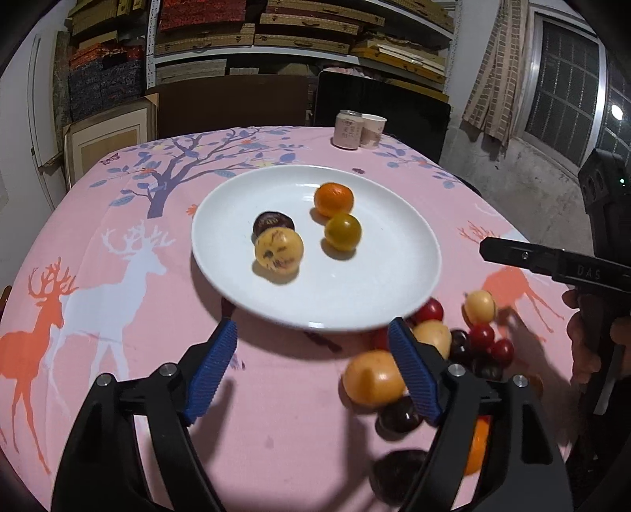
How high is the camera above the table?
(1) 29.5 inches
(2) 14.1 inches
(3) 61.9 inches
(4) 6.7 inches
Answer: (4)
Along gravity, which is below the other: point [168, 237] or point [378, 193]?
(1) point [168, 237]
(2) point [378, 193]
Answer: (1)
